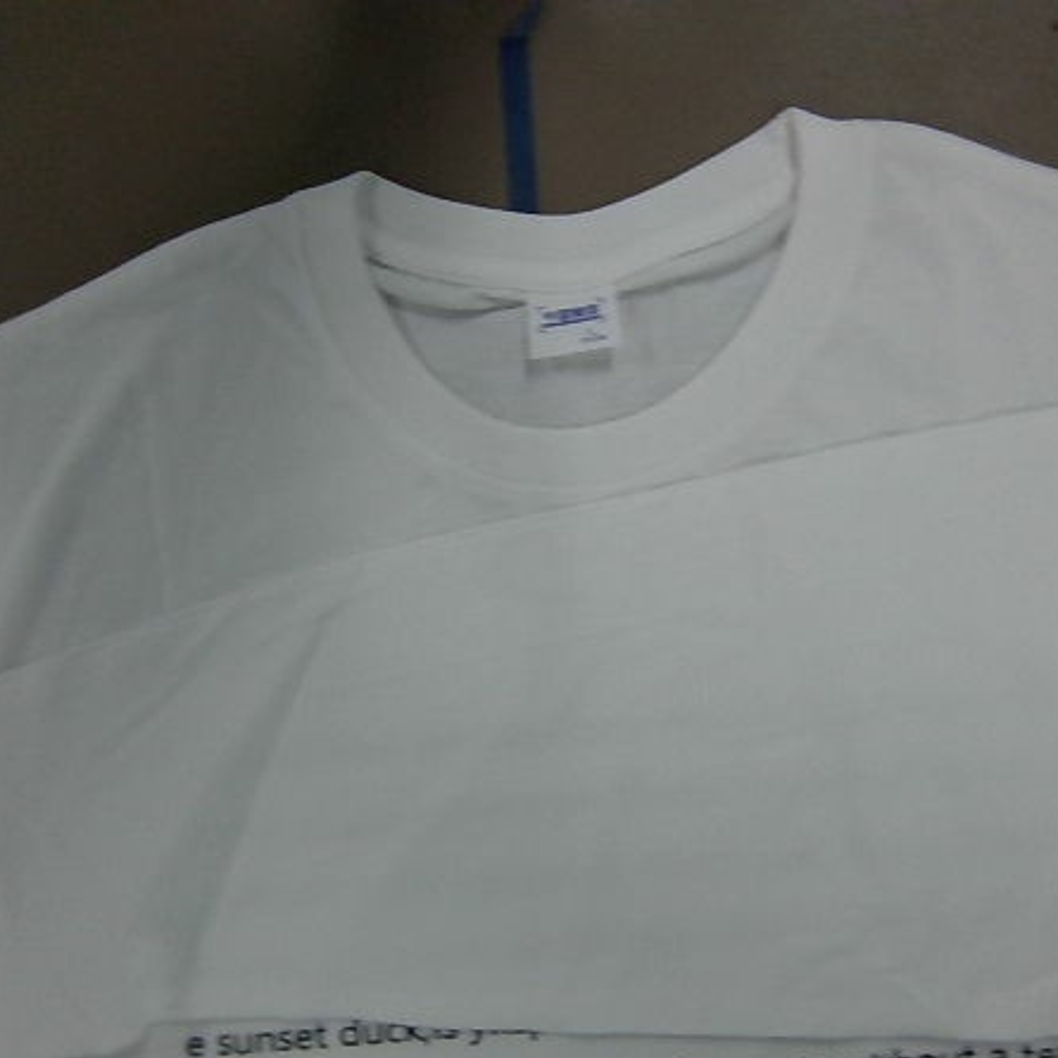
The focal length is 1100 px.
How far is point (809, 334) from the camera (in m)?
0.369
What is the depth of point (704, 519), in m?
0.365
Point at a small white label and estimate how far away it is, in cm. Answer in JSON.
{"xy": [574, 322], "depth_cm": 37.2}
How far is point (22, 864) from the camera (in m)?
0.367
